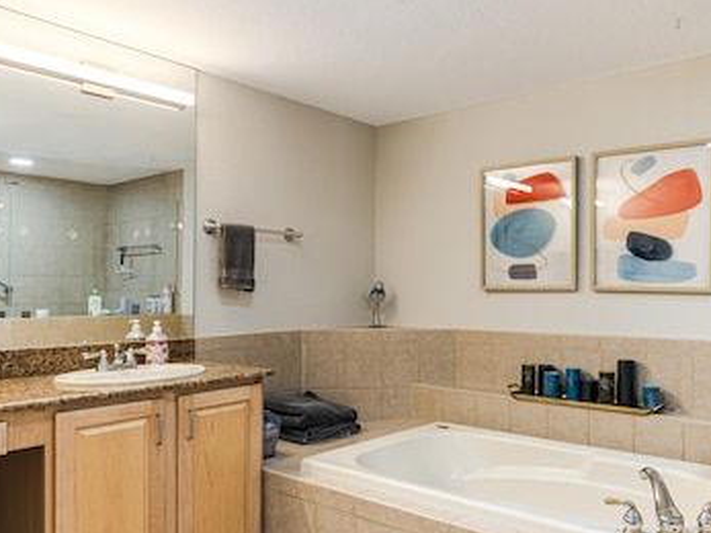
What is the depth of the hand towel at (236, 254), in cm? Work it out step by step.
Edge pixels: (235, 224), (235, 291)
True size ≈ 35.5 cm
Size in pixels = 291 - 224 = 67 px
Focal length ≈ 590 px
Depth = focal length × true size / size in pixels = 590 × 35.5 / 67 = 312.6 cm
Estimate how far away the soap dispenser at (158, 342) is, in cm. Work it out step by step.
Edge pixels: (156, 319), (157, 364)
True size ≈ 20.7 cm
Size in pixels = √((157 - 156)² + (364 - 319)²) = 45 px
Depth = focal length × true size / size in pixels = 590 × 20.7 / 45 = 271.4 cm
